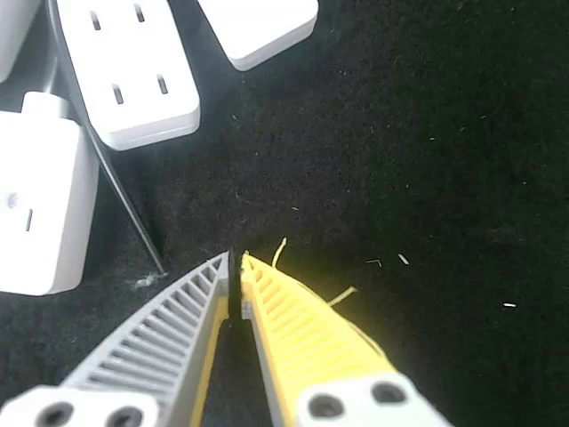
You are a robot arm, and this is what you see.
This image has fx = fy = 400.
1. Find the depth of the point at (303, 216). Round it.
approximately 6 in
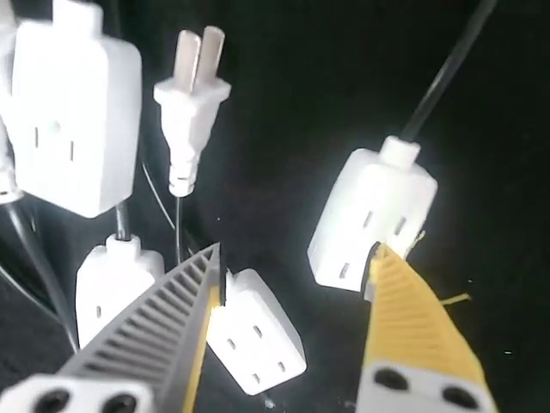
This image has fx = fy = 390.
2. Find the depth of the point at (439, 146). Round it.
approximately 5 in
